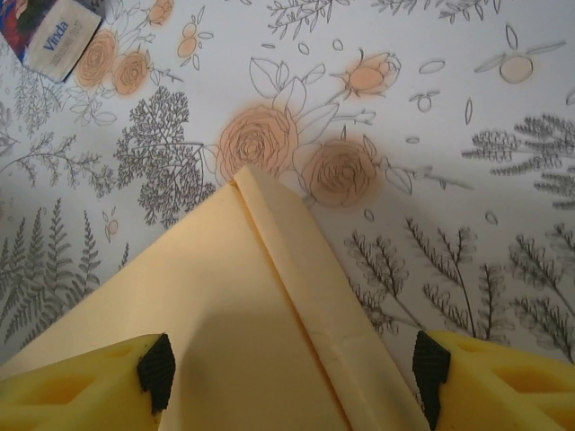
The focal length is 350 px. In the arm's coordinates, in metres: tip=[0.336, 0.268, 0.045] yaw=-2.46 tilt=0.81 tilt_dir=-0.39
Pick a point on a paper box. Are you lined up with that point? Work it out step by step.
Paper box: pixel (278, 349)
Where the gripper would land if lowered vertically: (294, 348)
Error right in the image ≈ 0.001 m
Error up in the image ≈ 0.001 m
Image right, in the arm's axes = (cos(yaw), sin(yaw)) = (cos(-2.46), sin(-2.46)) = (-0.777, -0.630)
Image up, in the arm's axes = (-sin(yaw), cos(yaw)) = (0.630, -0.777)
Move = error right × image right + error up × image up = 0.001 × (-0.777, -0.630) + 0.001 × (0.630, -0.777) = (0.000, -0.001) m
Target = tip + move = (0.336, 0.268) + (0.000, -0.001) = (0.336, 0.267) m
Distance to move = √(0.000² + (-0.001)²) = 0.001 m
Lined up (within 0.02 m)? 0.001 < 0.02, so yes
